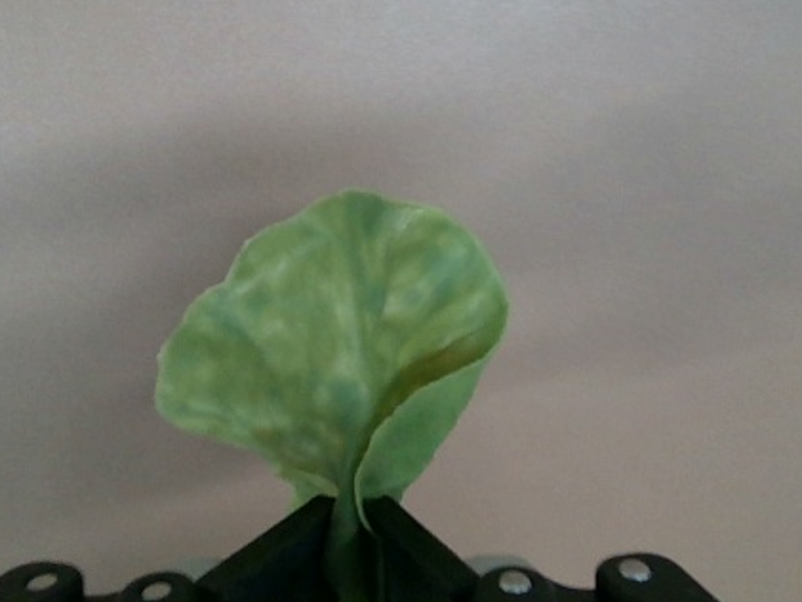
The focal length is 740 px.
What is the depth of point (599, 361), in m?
0.31
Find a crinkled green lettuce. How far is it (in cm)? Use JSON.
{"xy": [334, 359], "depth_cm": 17.0}
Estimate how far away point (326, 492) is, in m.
0.16
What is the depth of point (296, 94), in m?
0.28
